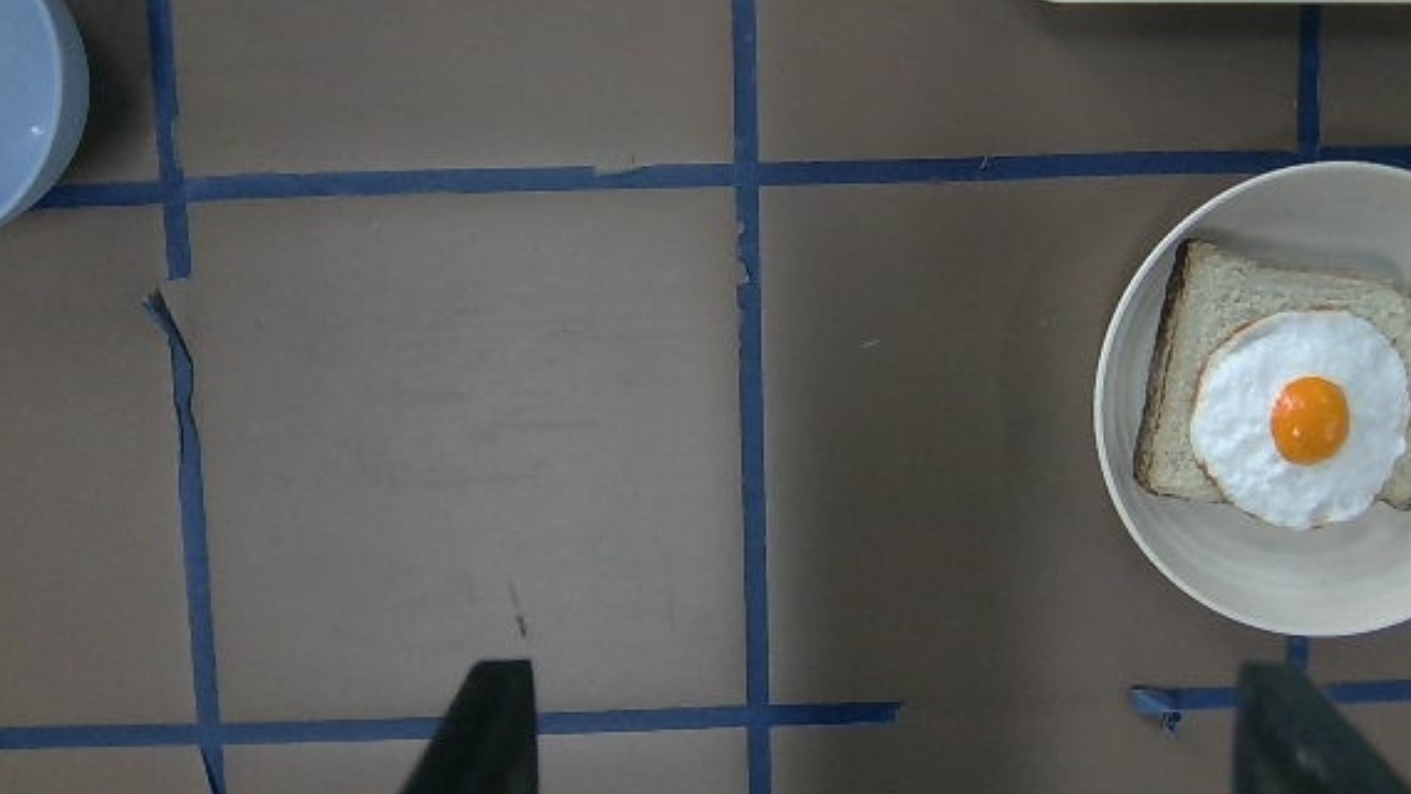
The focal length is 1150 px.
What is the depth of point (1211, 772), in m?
0.52
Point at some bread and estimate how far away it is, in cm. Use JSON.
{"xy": [1218, 291], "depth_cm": 47.4}
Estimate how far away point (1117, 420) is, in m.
0.48
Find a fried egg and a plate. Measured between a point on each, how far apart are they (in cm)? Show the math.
Fried egg: at (1303, 408), depth ~ 46.8 cm
Plate: at (1367, 571), depth ~ 49.6 cm
Gap in the image plane ~ 8.4 cm
Depth gap = 49.6 - 46.8 = 2.8 cm
Distance = sqrt(gap in the image plane**2 + depth gap**2) = sqrt(8.4**2 + 2.8**2) = 8.9 cm
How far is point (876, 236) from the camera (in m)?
0.49
